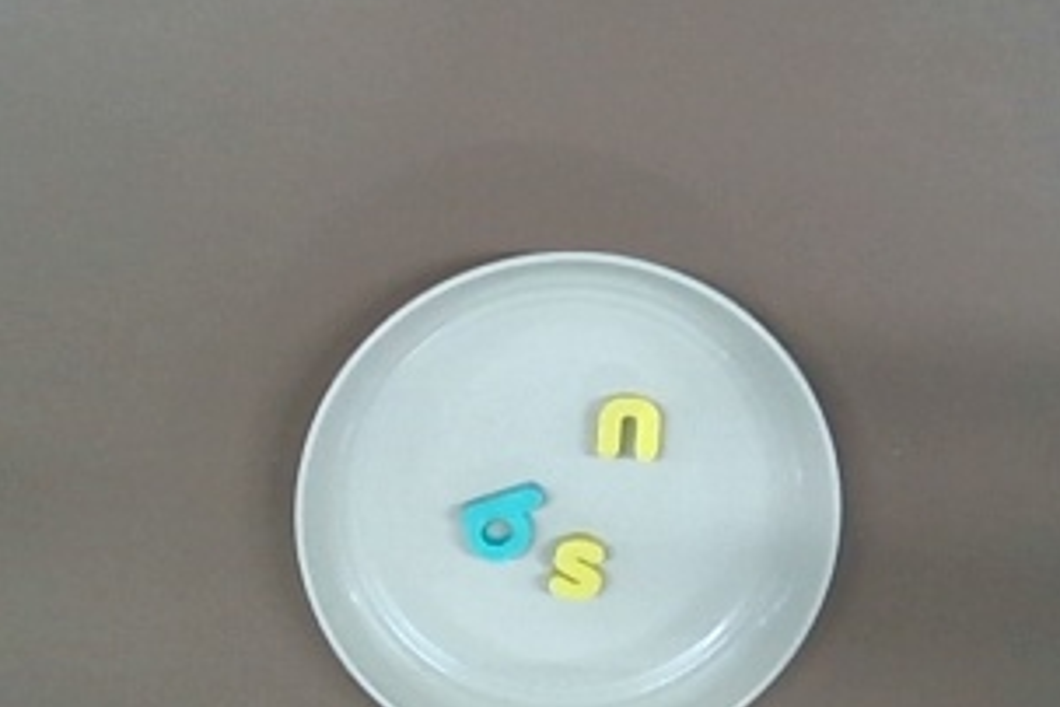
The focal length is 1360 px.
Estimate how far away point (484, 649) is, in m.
0.519
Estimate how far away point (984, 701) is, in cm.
54.2
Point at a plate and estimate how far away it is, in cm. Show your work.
Position in the image: (568, 488)
Opposite edges: (295, 511), (837, 511)
Span in pixels = 837 - 295 = 542 px
Actual span ≈ 19.7 cm
Distance = focal length * actual span / span in pixels = 1360 * 19.7 / 542 = 49.4 cm
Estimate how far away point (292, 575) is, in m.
0.515
